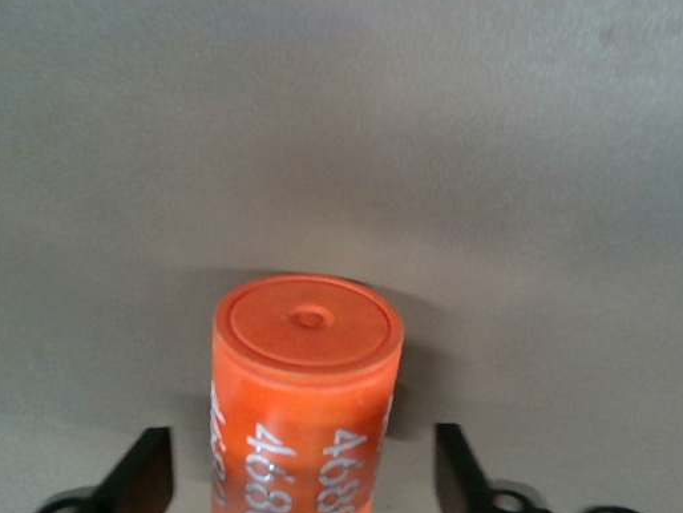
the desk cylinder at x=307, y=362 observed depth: 11.3cm
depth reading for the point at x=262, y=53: 12.0cm
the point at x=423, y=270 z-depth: 14.4cm
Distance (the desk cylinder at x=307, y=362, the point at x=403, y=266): 4.4cm
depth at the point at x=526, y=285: 14.5cm
